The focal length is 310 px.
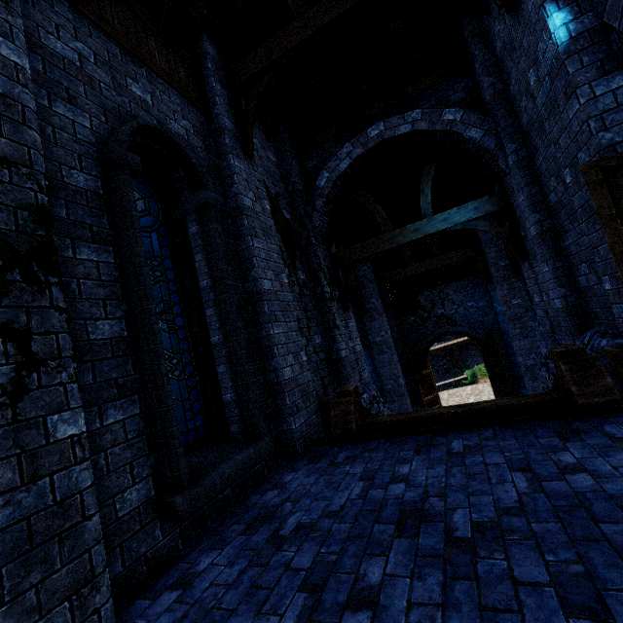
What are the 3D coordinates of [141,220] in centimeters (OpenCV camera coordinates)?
(-226, -121, 414)

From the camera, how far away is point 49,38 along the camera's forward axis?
3154mm

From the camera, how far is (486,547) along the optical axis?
205 cm

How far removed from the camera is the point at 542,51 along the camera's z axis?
151 inches

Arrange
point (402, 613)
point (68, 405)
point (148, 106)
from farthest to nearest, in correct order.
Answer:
point (148, 106), point (68, 405), point (402, 613)

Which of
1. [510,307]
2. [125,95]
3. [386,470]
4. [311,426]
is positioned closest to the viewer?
[386,470]

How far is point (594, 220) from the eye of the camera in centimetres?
383

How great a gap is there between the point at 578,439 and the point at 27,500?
4606 millimetres

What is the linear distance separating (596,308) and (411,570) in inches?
213

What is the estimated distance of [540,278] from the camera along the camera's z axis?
649cm

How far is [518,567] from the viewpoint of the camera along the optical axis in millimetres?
1843

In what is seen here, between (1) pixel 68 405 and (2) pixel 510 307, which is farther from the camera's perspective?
(2) pixel 510 307

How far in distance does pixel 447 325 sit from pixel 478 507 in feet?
46.1

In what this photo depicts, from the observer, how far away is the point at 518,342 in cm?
1142

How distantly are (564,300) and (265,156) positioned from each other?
692cm

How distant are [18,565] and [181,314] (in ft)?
9.54

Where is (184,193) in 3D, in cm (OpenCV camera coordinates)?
(-181, -168, 444)

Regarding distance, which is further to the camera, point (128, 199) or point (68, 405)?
point (128, 199)

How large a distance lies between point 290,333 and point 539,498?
3.88 meters

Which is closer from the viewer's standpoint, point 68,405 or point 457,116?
point 68,405

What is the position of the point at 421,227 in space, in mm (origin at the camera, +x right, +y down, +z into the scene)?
(2756, -2119, 7840)

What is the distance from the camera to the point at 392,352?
13258mm

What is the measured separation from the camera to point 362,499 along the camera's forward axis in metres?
3.04
